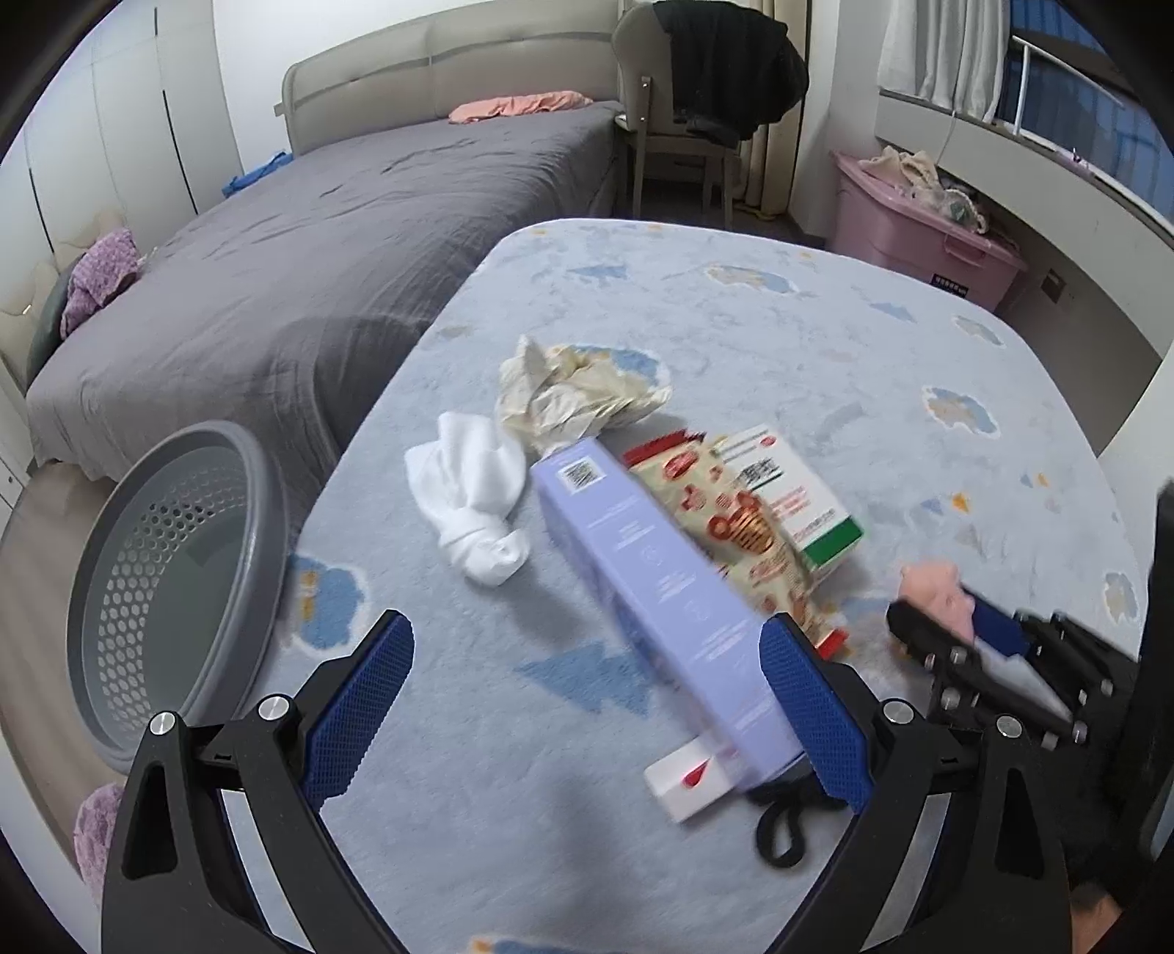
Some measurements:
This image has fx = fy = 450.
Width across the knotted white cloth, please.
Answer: 5 cm.
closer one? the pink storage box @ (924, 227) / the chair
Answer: The pink storage box.
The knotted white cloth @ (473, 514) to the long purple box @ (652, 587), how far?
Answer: 9 cm.
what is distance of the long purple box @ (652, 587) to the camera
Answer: 15 cm.
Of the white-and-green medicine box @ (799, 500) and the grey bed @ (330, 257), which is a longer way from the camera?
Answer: The grey bed.
